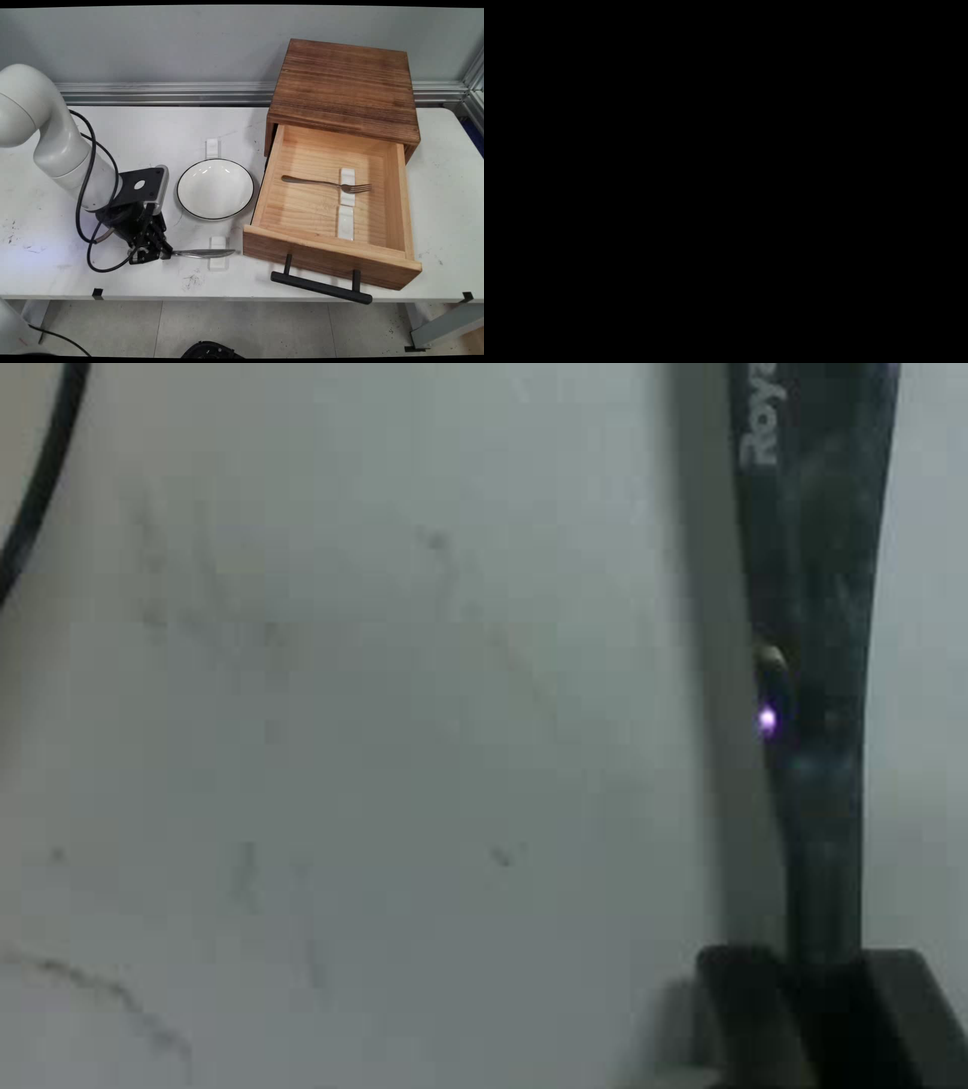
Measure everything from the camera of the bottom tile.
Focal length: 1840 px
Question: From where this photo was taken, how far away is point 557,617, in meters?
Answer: About 0.206 meters.

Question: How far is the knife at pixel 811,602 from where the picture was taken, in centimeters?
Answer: The knife at pixel 811,602 sits about 18.9 centimeters away.

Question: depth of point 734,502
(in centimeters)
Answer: Estimated at 19.2 centimeters.

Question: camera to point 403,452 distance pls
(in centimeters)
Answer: Roughly 20.6 centimeters from the viewpoint.

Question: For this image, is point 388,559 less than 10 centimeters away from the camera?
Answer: Nope.

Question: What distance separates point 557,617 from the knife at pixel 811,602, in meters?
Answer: Straight line: 0.031 meters.

